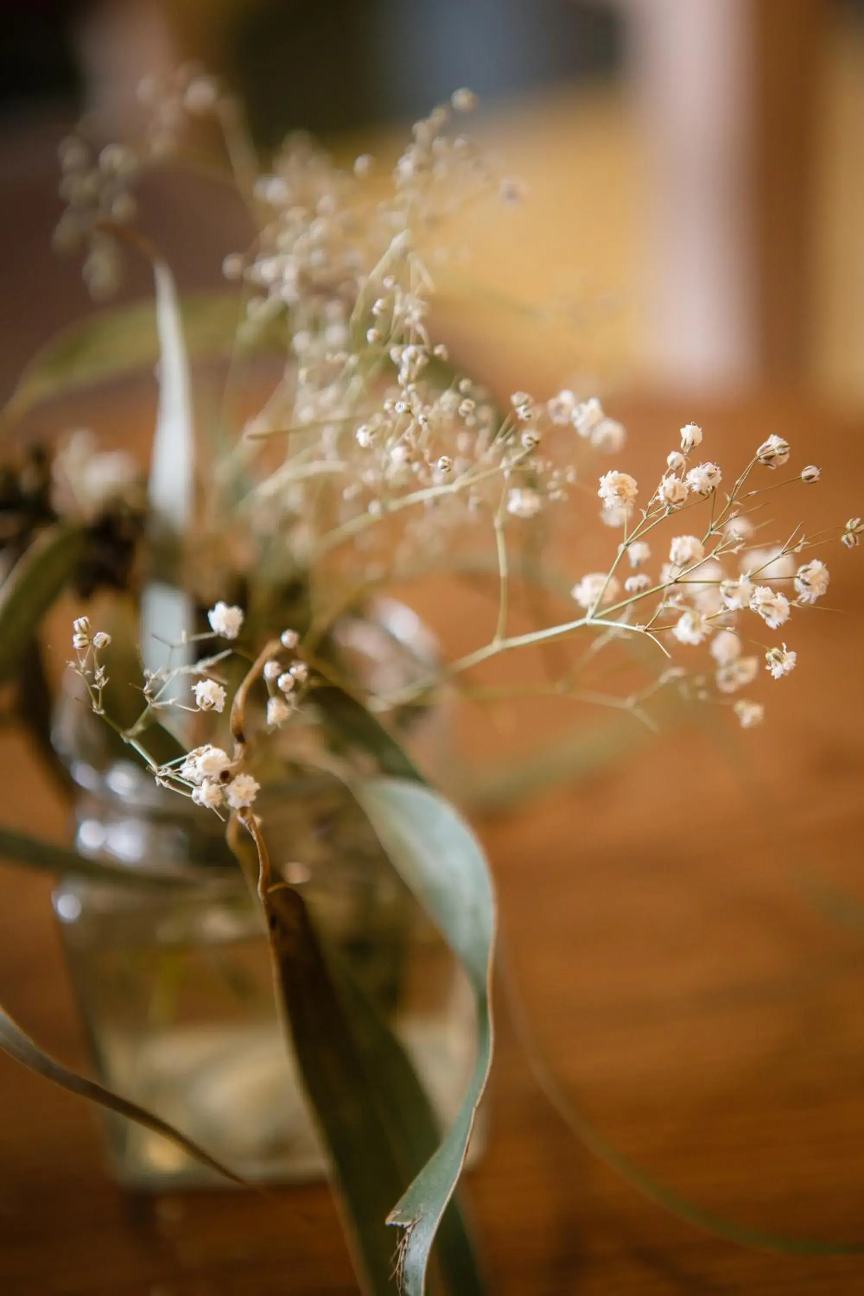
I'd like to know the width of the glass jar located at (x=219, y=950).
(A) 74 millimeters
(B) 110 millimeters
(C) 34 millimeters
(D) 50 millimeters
A
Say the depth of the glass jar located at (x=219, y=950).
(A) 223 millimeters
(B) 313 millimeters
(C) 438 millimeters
B
